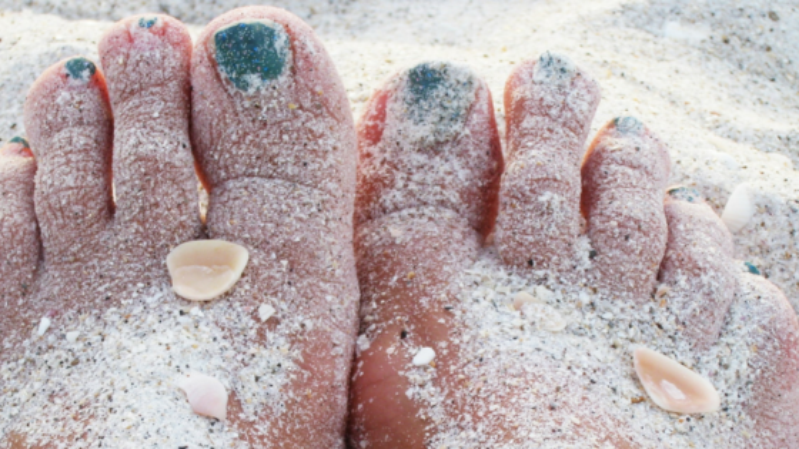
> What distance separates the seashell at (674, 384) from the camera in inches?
about 6 inches
